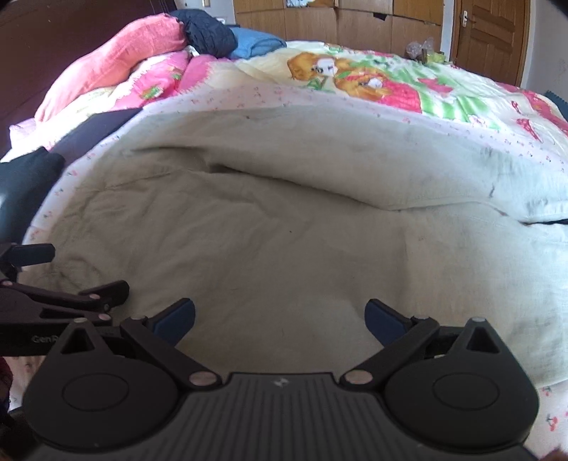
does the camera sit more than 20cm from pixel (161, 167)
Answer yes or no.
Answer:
Yes.
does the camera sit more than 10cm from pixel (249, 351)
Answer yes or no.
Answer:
Yes.
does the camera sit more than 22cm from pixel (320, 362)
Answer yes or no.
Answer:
No.
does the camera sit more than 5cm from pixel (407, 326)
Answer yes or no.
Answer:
Yes.
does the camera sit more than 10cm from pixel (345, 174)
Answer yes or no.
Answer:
Yes.
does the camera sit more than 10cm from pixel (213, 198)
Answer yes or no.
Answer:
Yes.
